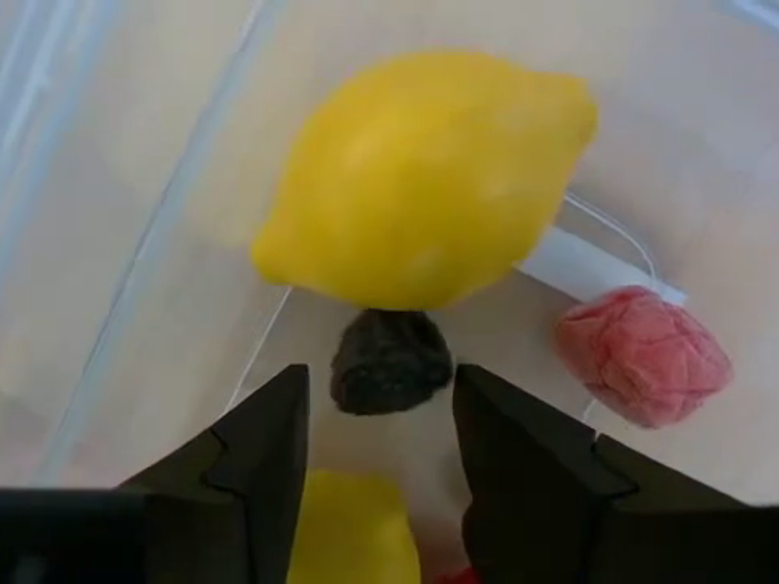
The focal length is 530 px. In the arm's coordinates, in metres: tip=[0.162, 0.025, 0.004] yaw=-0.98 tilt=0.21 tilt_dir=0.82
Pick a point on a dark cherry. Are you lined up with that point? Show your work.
Dark cherry: at (390, 360)
Going straight down, the gripper lands at: (369, 388)
Error right in the image ~ 0.003 m
Error up in the image ~ 0.009 m
Image right, in the arm's axes = (cos(yaw), sin(yaw)) = (cos(-0.98), sin(-0.98)) = (0.557, -0.830)
Image up, in the arm's axes = (-sin(yaw), cos(yaw)) = (0.830, 0.557)
Move = error right * image right + error up * image up = 0.003 * (0.557, -0.830) + 0.009 * (0.830, 0.557) = (0.009, 0.003) m
Goal = tip + move = (0.162, 0.025) + (0.009, 0.003) = (0.171, 0.028) m
Length of the move = sqrt(0.009**2 + 0.003**2) = 0.009 m
Lined up (within 0.02 m)? 0.009 < 0.02, so yes
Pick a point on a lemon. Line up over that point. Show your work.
Lemon: at (427, 176)
Going straight down, the gripper lands at: (369, 388)
Error right in the image ~ 0.008 m
Error up in the image ~ 0.042 m
Image right, in the arm's axes = (cos(yaw), sin(yaw)) = (cos(-0.98), sin(-0.98)) = (0.557, -0.830)
Image up, in the arm's axes = (-sin(yaw), cos(yaw)) = (0.830, 0.557)
Move = error right * image right + error up * image up = 0.008 * (0.557, -0.830) + 0.042 * (0.830, 0.557) = (0.039, 0.017) m
Goal = tip + move = (0.162, 0.025) + (0.039, 0.017) = (0.201, 0.042) m
Length of the move = sqrt(0.039**2 + 0.017**2) = 0.043 m
Lined up to begin with (within 0.02 m)? 0.043 >= 0.02, so no
